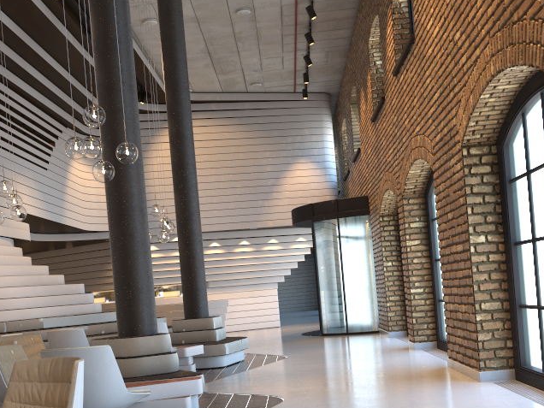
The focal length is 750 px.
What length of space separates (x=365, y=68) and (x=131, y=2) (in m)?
4.35

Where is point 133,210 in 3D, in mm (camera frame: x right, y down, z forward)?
(-1273, 64, 6958)

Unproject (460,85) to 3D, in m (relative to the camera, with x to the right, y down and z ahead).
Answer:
(1.71, -1.06, 7.16)

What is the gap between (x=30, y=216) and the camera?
48.4 feet

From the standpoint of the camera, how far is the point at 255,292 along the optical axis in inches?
828

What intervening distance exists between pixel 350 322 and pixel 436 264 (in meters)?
4.83

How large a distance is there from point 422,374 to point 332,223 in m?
7.77

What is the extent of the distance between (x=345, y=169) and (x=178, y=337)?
10.7 metres

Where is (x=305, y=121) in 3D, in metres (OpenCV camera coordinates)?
(0.88, -2.12, 20.31)

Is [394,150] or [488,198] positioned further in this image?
[394,150]

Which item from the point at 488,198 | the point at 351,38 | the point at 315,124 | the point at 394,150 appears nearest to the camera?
the point at 488,198

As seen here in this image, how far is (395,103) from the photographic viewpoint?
11048 millimetres

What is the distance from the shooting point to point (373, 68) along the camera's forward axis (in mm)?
13744

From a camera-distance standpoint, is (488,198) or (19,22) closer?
(488,198)

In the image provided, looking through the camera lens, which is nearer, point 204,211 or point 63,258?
point 204,211

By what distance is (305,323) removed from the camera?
71.7ft

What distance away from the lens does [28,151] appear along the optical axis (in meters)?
14.8

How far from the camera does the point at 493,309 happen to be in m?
7.06

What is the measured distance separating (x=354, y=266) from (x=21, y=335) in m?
8.09

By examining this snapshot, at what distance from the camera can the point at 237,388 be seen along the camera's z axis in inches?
312

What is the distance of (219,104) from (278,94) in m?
1.58

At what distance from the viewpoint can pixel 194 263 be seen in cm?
1129

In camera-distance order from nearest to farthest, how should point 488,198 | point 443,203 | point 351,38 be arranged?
1. point 488,198
2. point 443,203
3. point 351,38
